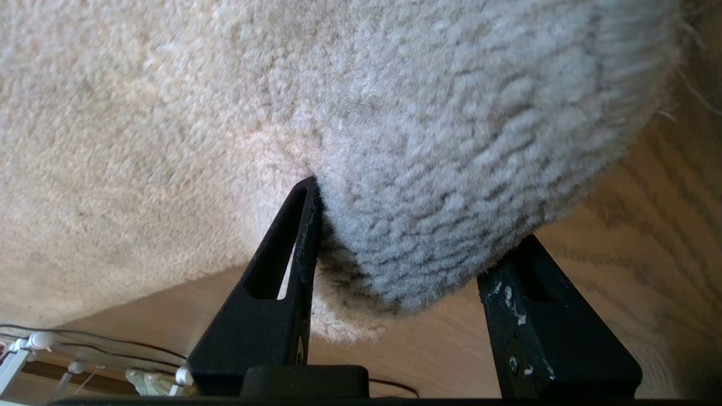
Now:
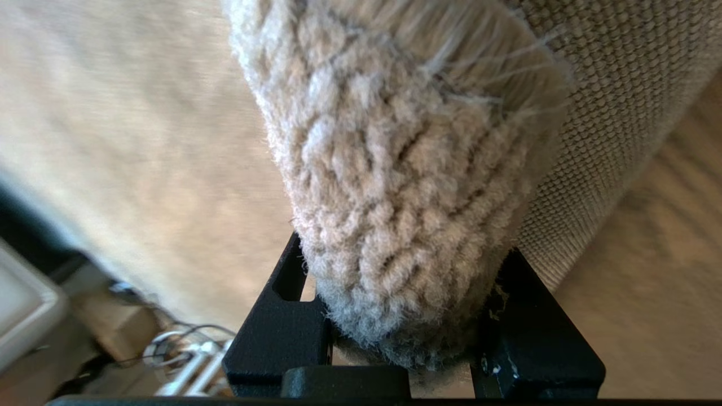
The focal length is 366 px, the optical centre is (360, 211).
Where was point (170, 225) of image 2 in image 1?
out of view
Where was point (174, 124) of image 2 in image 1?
out of view
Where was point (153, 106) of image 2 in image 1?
out of view
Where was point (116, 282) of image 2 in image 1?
out of view
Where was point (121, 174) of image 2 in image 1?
out of view
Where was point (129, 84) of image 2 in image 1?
out of view
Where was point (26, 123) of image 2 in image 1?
out of view
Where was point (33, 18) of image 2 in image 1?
out of view
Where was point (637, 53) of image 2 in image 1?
out of view
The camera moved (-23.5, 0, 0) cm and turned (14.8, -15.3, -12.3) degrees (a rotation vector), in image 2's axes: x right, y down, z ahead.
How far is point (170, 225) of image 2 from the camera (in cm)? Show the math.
Match in image 1: out of view, so can't triangulate
Depth by eye ≈ 59.4 cm
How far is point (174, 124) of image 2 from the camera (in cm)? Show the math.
Match in image 1: out of view, so can't triangulate
Depth by eye ≈ 39.3 cm
